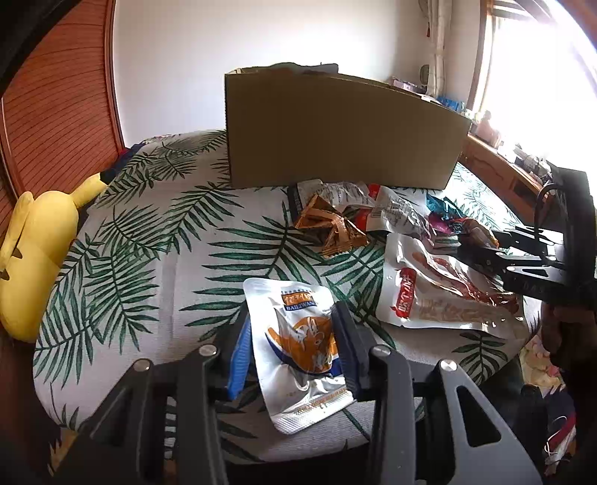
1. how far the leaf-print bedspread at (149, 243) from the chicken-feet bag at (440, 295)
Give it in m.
0.233 metres
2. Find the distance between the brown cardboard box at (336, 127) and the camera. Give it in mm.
197 millimetres
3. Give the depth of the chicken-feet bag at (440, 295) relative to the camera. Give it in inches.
5.4 inches
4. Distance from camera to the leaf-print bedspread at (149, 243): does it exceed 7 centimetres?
yes
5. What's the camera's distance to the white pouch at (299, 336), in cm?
11.0 centimetres
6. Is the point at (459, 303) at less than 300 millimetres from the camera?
yes
